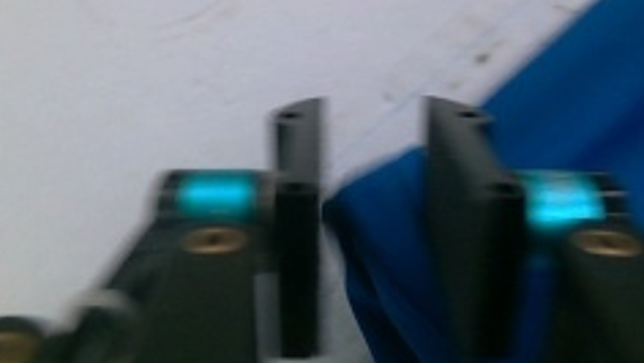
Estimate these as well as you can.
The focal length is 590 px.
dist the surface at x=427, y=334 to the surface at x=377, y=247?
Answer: They're about 1.6 centimeters apart.
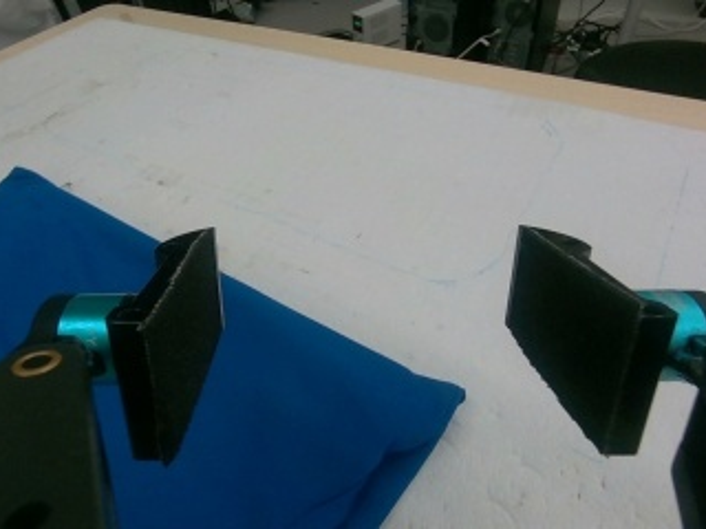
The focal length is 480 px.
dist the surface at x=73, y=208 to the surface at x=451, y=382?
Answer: They're about 26.9 centimeters apart.
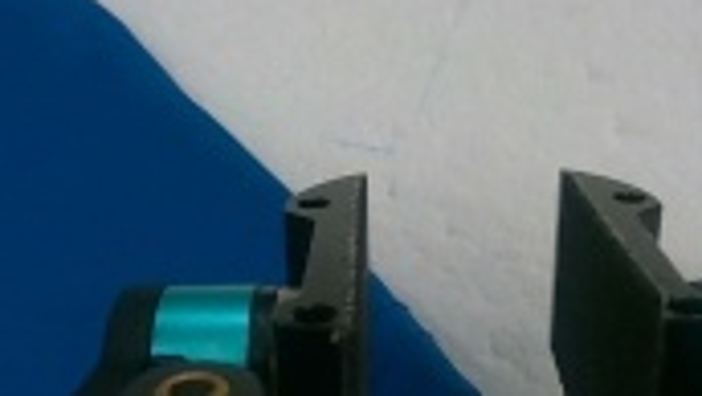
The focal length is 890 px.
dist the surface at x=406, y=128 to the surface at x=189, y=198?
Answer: They're about 3.9 centimeters apart.
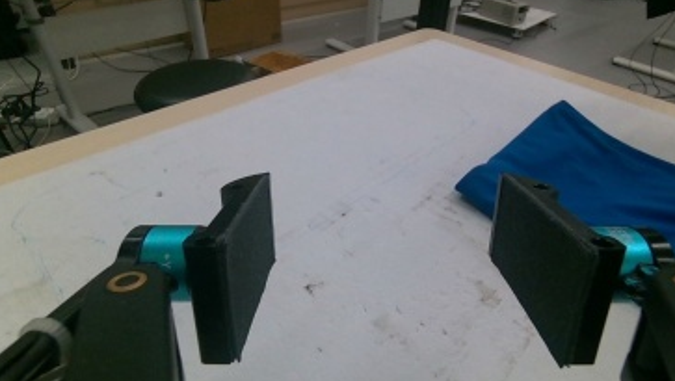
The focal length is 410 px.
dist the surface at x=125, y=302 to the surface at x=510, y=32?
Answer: They're about 311.5 centimeters apart.
